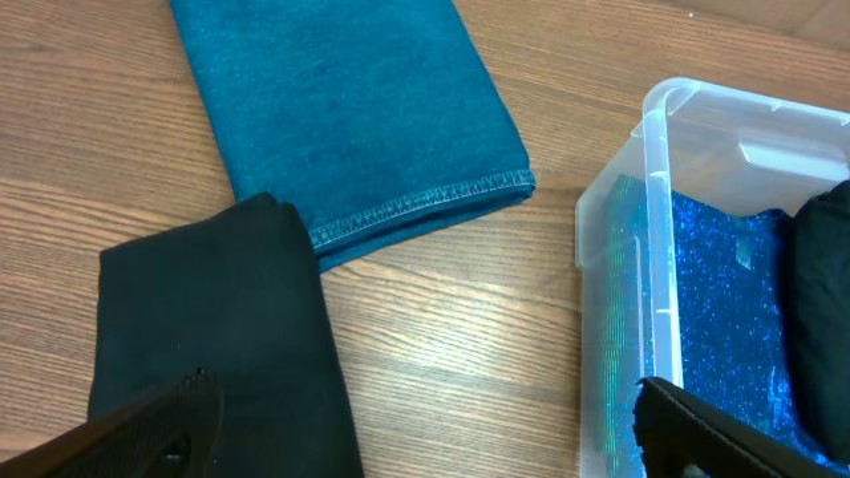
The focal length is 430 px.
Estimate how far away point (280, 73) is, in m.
0.33
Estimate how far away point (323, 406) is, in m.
0.26
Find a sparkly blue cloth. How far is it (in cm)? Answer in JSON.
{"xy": [727, 244], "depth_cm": 32.3}
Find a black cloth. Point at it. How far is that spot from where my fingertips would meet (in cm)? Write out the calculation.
Where the fingertips would meet: pixel (422, 393), depth ≈ 9.5 cm
Black cloth: pixel (210, 304), depth ≈ 26.1 cm
Ahead = object depth - fingertip depth = 26.1 - 9.5 = 16.6 cm
Right of the fingertips ≈ -13.0 cm
Down from the fingertips ≈ 0.5 cm
Distance = √(ahead² + right² + down²) = √(16.6² + (-13.0)² + 0.5²) = 21.1 cm
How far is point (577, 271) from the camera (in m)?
0.36
